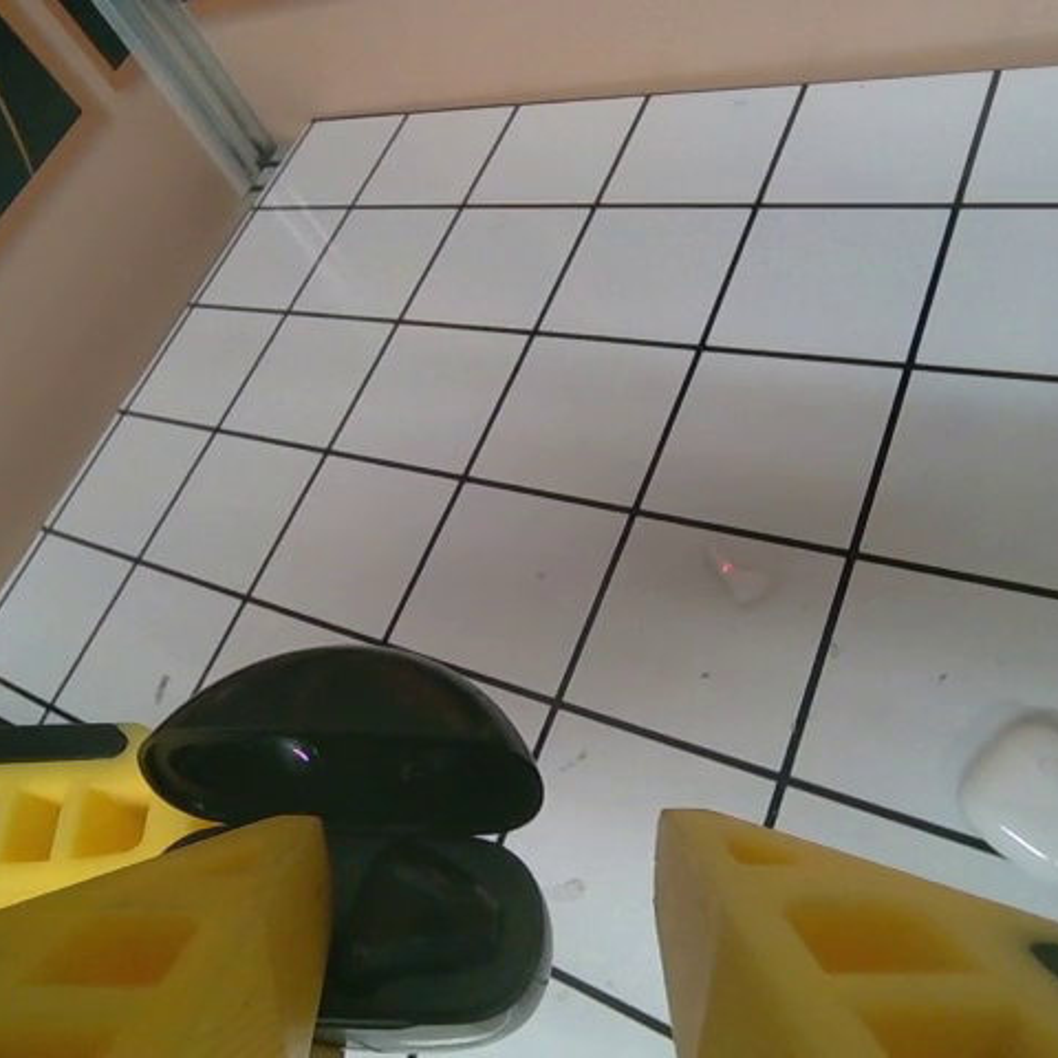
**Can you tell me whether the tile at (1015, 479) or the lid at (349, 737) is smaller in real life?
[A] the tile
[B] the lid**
B

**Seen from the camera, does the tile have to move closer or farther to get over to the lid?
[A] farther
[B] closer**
B

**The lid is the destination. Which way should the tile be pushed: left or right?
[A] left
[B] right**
A

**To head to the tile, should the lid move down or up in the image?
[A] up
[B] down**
A

